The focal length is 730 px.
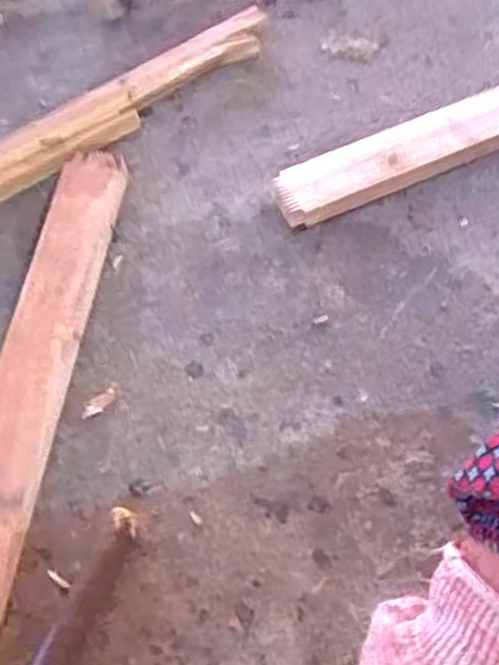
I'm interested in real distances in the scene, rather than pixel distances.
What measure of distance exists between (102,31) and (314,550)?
0.552 m

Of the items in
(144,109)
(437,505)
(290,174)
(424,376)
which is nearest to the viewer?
(437,505)

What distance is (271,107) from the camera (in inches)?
26.37

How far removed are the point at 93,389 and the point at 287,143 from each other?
274 millimetres

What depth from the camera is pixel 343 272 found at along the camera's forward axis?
0.568 meters

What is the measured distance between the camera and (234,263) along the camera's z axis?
58.8cm

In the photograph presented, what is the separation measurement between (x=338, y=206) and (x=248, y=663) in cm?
34.9

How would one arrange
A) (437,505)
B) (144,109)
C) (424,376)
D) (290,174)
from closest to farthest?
(437,505) → (424,376) → (290,174) → (144,109)

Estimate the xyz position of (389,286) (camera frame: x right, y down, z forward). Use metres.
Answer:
(0.108, -0.035, 0.560)

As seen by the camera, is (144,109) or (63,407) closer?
(63,407)

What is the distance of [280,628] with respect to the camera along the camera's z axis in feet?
1.437

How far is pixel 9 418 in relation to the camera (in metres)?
0.514

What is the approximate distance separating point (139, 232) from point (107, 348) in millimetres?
109

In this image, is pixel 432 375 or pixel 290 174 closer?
pixel 432 375

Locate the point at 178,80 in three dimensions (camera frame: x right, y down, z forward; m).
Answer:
(-0.063, -0.228, 0.687)

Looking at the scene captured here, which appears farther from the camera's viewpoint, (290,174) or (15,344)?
(290,174)

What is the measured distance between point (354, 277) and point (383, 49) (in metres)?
0.257

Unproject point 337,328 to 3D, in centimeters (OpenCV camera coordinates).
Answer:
(6.7, -0.3, 54.8)

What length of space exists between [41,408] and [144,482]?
0.092m

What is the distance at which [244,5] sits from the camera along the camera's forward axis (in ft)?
2.412

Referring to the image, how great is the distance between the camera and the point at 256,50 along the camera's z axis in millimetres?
700

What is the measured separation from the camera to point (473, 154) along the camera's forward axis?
1.983ft

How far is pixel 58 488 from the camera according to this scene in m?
0.506
